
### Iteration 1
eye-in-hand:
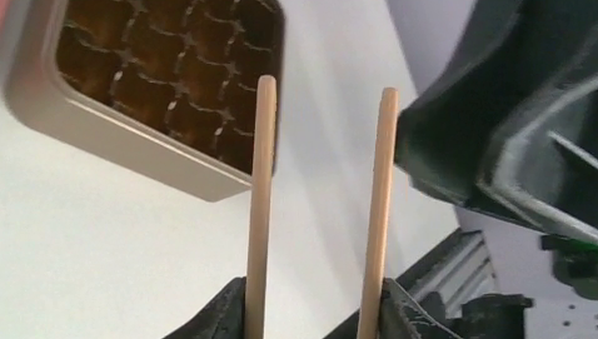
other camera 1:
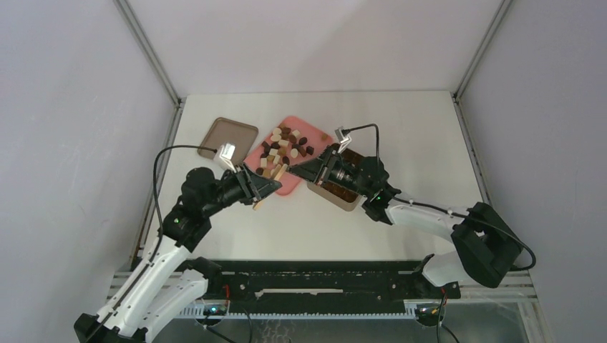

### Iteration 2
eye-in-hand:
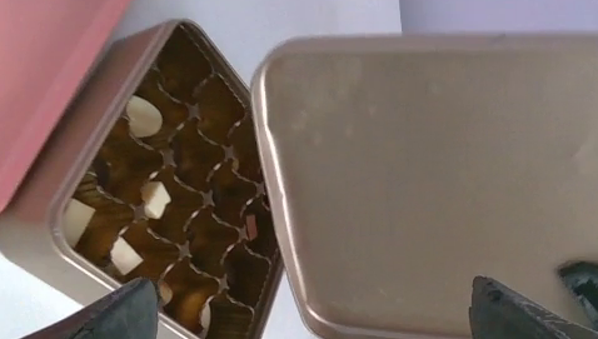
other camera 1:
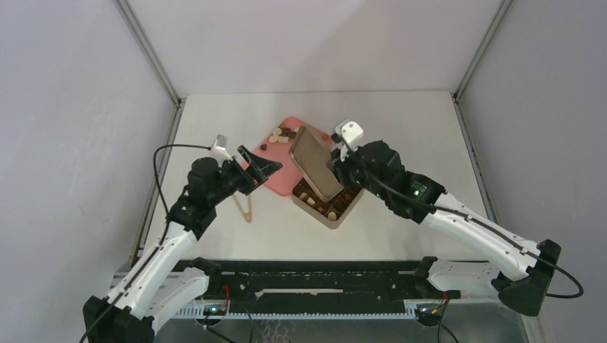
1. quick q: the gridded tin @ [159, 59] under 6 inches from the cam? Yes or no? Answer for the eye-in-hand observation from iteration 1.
No.
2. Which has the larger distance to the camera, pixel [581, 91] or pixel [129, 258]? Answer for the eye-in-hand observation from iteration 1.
pixel [129, 258]
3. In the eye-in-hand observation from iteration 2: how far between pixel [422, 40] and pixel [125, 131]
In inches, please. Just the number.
8.2
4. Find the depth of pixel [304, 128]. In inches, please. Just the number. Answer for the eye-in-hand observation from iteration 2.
8.7
